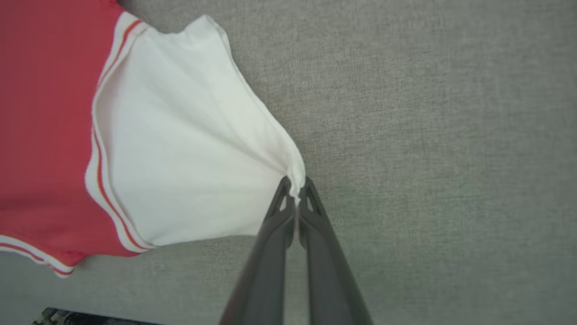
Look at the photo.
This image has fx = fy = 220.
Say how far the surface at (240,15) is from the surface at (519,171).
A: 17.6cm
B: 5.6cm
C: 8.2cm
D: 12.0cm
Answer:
A
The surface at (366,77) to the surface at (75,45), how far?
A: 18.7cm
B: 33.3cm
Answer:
A
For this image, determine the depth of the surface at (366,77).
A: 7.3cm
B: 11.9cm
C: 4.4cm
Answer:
B
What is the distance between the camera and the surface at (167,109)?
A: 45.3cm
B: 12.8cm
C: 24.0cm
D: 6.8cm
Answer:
B
